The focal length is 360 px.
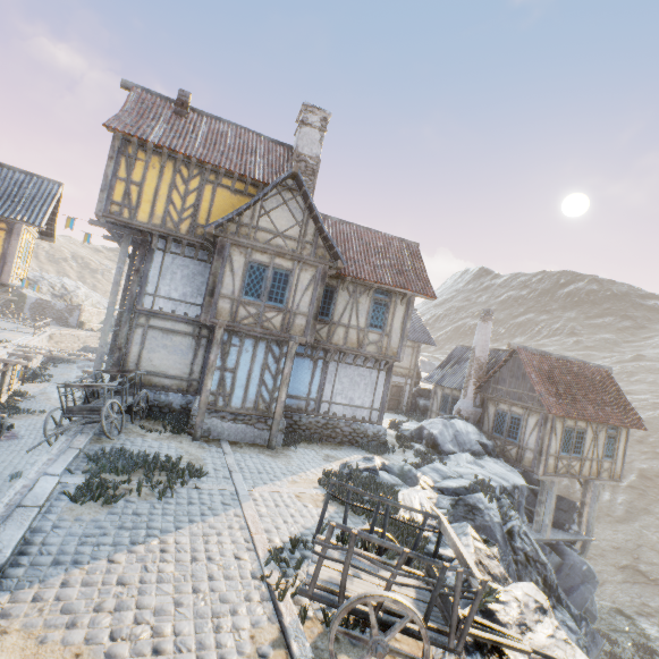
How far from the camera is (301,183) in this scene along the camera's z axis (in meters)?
12.9

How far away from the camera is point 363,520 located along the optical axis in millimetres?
8902

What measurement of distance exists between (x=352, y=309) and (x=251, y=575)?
10818mm

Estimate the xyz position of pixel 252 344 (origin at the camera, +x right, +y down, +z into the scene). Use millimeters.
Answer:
(-2835, 524, 13153)

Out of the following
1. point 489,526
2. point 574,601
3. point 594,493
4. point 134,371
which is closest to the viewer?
point 489,526

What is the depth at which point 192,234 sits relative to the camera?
1379 centimetres

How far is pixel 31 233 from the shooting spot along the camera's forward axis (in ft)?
62.9

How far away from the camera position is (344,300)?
15.3 meters

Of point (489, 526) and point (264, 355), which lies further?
point (264, 355)

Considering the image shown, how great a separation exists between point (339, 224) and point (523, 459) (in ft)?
48.1

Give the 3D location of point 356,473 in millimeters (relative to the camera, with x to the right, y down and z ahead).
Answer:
(768, 4156, 10540)

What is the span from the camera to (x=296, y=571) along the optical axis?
6.36m

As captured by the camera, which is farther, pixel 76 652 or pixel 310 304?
pixel 310 304

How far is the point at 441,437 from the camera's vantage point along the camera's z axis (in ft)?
56.9

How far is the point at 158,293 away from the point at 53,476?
7.92 meters

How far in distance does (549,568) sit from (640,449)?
40.9 meters

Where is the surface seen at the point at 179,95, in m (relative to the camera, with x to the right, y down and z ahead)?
(-6.22, -9.68, 14.80)

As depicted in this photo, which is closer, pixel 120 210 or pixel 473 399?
pixel 120 210

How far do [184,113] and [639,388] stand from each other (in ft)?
239

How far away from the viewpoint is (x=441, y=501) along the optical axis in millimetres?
10541

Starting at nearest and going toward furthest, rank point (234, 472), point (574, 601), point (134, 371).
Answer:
point (234, 472) → point (134, 371) → point (574, 601)

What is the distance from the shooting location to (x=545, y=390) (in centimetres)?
1807

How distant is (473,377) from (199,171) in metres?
17.9
